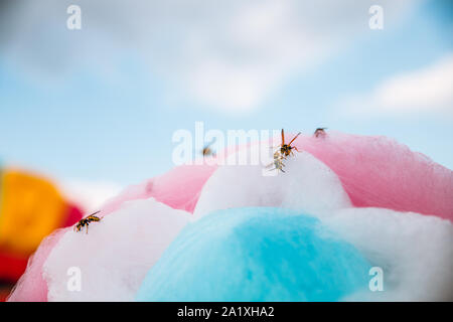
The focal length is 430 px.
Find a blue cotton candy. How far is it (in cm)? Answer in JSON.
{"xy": [255, 260], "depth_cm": 17.6}
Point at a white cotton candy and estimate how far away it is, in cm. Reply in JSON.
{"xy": [275, 186], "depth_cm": 20.8}
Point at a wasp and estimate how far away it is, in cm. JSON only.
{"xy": [287, 146], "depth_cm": 21.2}
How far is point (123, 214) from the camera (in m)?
0.213
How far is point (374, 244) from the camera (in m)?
0.186
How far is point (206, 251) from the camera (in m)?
0.183
